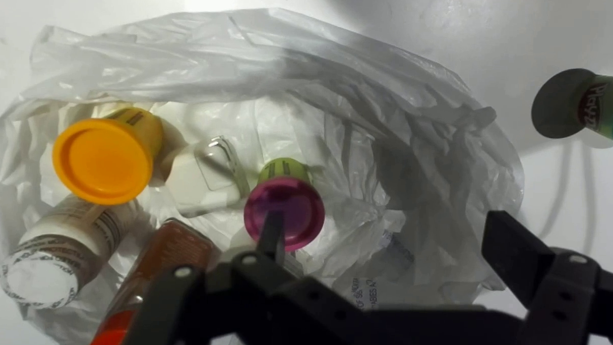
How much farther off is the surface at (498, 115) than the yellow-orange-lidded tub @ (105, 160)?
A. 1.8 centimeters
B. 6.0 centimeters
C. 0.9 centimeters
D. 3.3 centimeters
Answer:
B.
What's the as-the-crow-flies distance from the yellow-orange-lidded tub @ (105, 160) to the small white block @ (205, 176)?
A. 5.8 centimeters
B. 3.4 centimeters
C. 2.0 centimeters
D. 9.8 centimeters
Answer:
A.
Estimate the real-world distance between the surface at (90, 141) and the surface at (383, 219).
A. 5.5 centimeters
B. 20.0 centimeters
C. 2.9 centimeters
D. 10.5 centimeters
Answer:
B.
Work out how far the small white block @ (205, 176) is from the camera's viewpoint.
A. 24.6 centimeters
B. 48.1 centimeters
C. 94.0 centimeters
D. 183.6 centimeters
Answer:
A.
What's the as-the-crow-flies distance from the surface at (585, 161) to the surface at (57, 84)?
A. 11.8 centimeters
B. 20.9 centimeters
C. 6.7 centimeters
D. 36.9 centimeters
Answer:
D.
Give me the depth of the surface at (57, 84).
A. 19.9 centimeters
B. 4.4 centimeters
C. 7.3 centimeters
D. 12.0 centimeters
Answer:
A.
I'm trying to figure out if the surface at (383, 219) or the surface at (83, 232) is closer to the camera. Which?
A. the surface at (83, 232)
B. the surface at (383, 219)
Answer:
A.
